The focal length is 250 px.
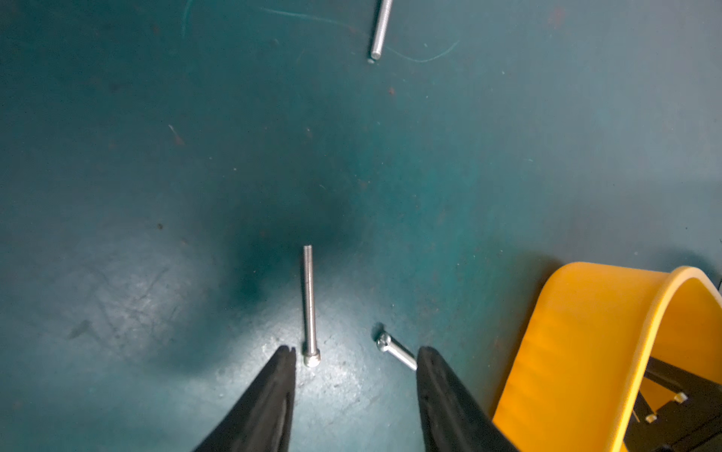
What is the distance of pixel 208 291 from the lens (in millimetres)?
106

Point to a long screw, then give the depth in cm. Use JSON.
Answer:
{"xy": [310, 305], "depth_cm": 12.2}

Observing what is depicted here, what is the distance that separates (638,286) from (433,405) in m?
0.146

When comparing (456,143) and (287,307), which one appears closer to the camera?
(287,307)

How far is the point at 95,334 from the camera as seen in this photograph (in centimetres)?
9.3

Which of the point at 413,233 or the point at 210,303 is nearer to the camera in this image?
the point at 210,303

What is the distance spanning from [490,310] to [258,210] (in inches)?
6.22

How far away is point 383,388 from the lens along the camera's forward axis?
0.469ft

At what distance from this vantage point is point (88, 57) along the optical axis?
0.087 m

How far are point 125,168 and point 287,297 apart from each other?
3.06 inches

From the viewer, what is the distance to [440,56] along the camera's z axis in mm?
141

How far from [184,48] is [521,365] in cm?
24.6

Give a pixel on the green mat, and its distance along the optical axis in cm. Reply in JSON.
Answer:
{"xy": [155, 157], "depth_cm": 9.6}

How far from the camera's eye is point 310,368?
12.6 centimetres

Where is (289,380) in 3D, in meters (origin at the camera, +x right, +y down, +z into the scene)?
(-0.022, 0.050, 0.083)

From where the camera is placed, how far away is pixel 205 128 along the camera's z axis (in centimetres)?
10.1

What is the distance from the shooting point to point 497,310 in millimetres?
173

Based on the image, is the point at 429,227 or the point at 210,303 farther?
the point at 429,227

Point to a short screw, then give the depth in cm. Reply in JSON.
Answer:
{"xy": [395, 349], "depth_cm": 14.2}

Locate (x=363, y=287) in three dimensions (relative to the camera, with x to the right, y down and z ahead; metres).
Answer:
(0.003, 0.033, 0.133)
